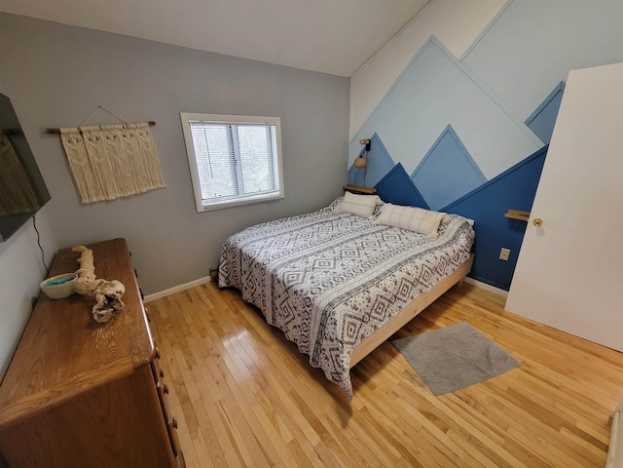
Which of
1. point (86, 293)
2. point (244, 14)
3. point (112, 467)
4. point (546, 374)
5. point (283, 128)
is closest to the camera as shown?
point (112, 467)

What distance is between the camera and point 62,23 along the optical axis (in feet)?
5.51

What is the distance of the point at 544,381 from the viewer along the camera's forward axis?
1.58m

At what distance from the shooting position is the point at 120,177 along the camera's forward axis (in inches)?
81.4

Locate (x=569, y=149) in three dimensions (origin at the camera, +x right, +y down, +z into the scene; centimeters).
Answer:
(178, -58, 171)

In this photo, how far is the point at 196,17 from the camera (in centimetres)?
190

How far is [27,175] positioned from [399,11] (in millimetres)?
3270

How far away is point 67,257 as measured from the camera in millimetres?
1749

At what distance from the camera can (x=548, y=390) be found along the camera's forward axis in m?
1.53

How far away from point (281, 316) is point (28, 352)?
126 cm

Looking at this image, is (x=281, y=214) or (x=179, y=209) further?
(x=281, y=214)

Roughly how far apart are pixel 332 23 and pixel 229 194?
197cm

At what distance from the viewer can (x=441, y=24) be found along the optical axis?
2404mm

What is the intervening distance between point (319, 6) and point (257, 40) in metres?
0.62

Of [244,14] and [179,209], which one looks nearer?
[244,14]

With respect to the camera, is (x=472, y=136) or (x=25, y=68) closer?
(x=25, y=68)

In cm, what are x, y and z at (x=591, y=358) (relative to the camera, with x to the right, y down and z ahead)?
(197, 88, 174)

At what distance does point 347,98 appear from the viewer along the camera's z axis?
338 centimetres

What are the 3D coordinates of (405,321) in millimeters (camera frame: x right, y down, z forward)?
(719, 667, 1893)

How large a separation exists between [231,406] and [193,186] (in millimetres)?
1898

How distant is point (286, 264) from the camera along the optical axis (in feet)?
6.24

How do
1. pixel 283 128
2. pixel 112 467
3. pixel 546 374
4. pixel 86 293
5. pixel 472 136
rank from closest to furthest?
pixel 112 467
pixel 86 293
pixel 546 374
pixel 472 136
pixel 283 128

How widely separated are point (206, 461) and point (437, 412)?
1263mm
